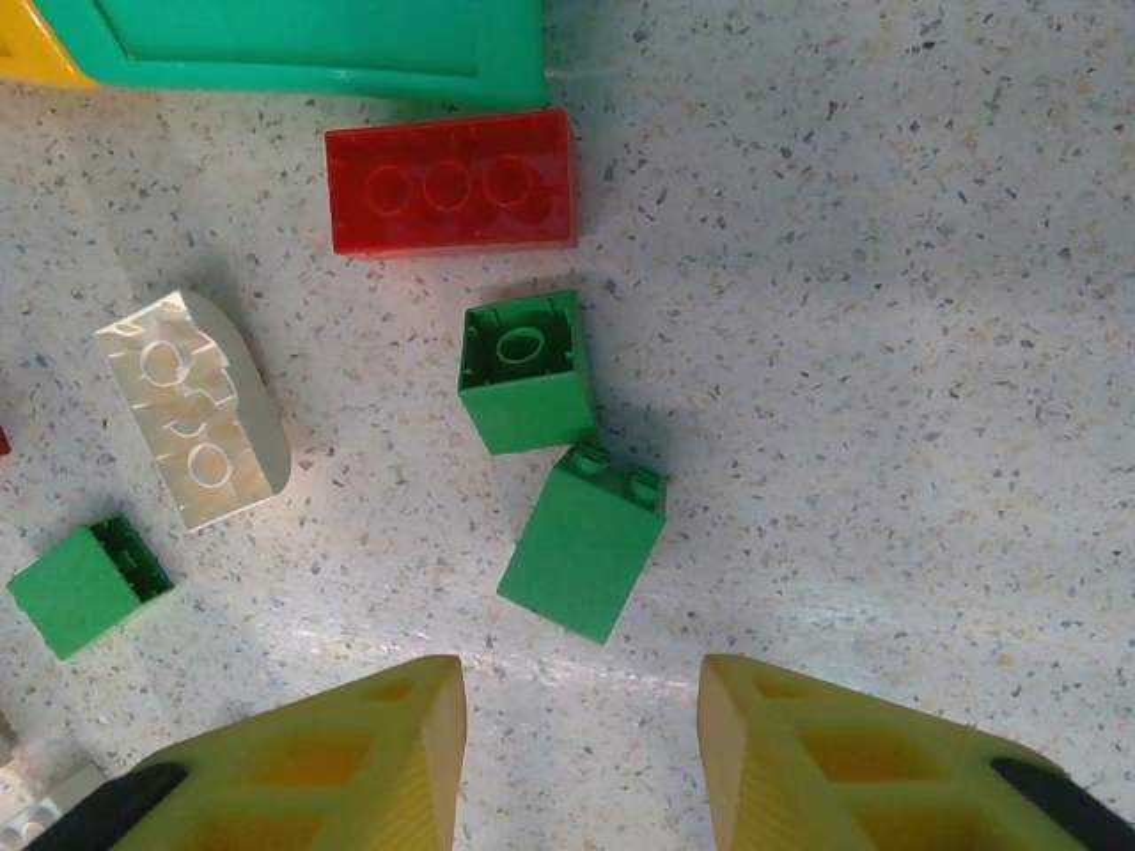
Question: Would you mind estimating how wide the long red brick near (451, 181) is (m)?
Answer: 0.032m.

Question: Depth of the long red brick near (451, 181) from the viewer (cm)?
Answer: 17.9cm.

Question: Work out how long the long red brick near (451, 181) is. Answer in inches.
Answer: 2.6in.

